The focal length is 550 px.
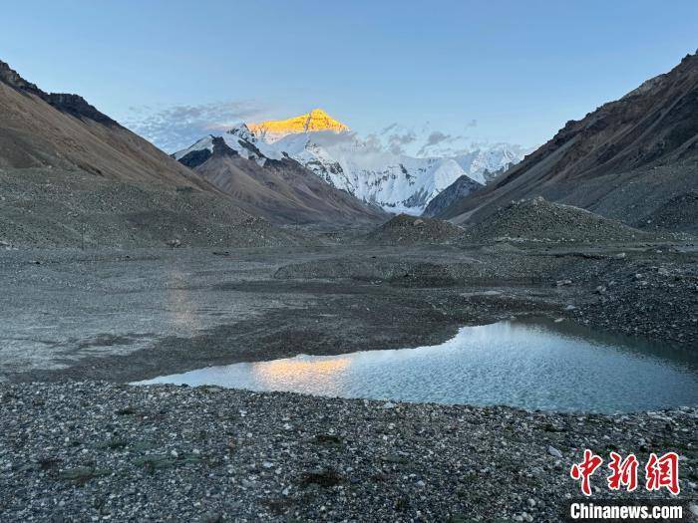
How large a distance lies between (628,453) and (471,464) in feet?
14.4

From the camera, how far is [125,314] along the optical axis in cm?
3269

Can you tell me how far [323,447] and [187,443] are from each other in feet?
11.0

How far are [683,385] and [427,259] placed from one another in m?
39.0

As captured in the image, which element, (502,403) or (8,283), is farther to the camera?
(8,283)

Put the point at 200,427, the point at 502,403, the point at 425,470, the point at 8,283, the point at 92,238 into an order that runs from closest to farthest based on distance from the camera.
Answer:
the point at 425,470
the point at 200,427
the point at 502,403
the point at 8,283
the point at 92,238

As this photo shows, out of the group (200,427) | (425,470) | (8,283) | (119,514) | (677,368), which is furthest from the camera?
(8,283)

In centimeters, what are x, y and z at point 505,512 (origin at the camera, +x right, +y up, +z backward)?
(297, -479, -1056)

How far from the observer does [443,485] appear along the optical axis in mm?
11523

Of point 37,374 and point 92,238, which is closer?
point 37,374

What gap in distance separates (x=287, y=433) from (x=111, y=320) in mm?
19921

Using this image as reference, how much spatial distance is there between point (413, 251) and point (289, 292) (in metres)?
34.1

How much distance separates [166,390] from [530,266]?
142 feet

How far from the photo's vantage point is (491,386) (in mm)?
21047

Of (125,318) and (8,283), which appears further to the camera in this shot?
(8,283)

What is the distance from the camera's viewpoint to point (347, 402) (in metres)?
17.4

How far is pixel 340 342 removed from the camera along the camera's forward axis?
89.9 feet

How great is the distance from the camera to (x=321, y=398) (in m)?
17.9

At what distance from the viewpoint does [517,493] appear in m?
11.2

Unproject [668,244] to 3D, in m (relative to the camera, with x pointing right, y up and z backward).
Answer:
(36.86, 1.96, -63.97)

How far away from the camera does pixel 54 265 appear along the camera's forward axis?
52062mm

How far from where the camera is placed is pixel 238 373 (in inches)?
882

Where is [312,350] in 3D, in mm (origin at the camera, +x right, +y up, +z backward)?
(-1710, -4170, -26062)
